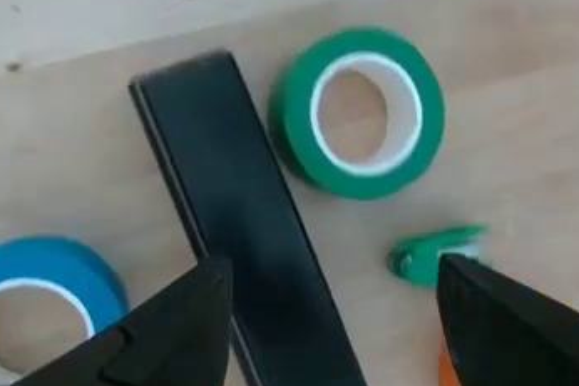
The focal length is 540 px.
Which direction, right or left from the camera's perspective, does the green tape roll at (358, 111) travel if someone pushes it directly away from the black stapler at (261, 289)?
A: left B: right
B
Sweeping across the picture rightward, which of the green tape roll at (358, 111) or the blue tape roll at (19, 314) gets touched first?
A: the green tape roll B: the blue tape roll
B
Sorting the black stapler at (261, 289) and the blue tape roll at (19, 314) by pixel x in ascending order, which comes first, the black stapler at (261, 289) or the blue tape roll at (19, 314)?
A: the blue tape roll B: the black stapler
A
Turn the image a quarter turn counterclockwise. Which of the blue tape roll at (19, 314) or the green tape roll at (358, 111) would then be further right?
A: the blue tape roll B: the green tape roll
A
